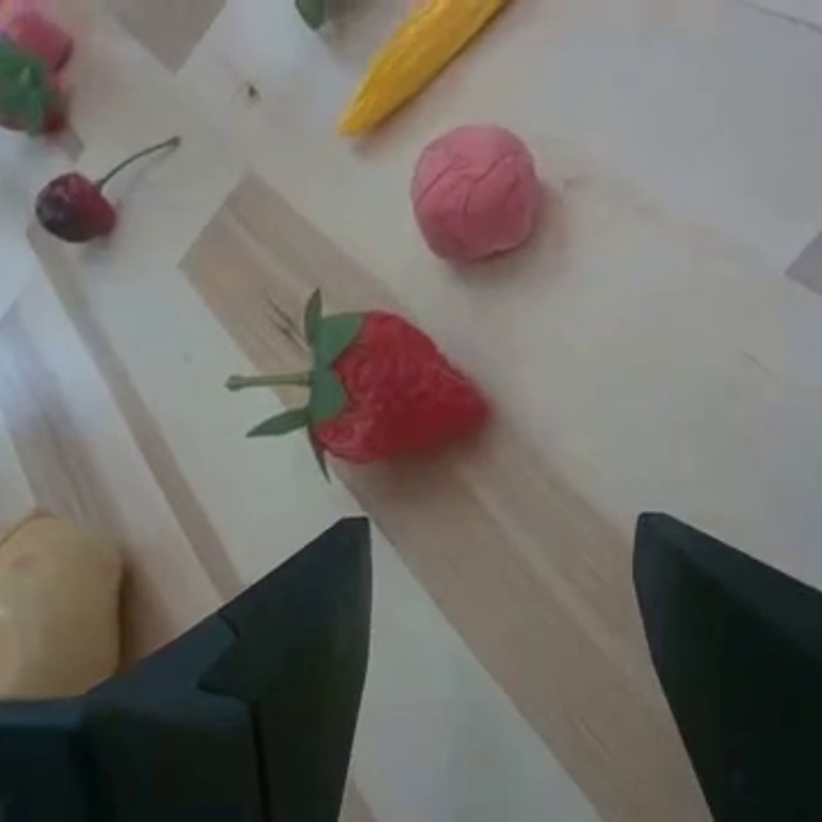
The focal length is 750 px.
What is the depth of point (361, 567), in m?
0.091
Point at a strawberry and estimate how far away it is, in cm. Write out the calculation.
Position in the image: (384, 393)
Edges: (314, 444), (423, 334)
Size in the image = √((423 − 314)² + (444 − 334)²) = 155 px
Actual size ≈ 3.1 cm
Depth = focal length × actual size / size in the image = 750 × 3.1 / 155 = 15.0 cm
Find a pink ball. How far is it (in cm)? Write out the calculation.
Position in the image: (473, 192)
Edges: (456, 129), (494, 256)
Size in the image = √((494 − 456)² + (256 − 129)²) = 133 px
Actual size ≈ 2.7 cm
Depth = focal length × actual size / size in the image = 750 × 2.7 / 133 = 15.2 cm
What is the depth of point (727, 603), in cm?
7.8
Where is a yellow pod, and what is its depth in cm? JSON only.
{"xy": [414, 55], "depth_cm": 19.0}
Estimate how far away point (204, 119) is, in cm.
25.0
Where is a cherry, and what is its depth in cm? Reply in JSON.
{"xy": [76, 206], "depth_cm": 25.0}
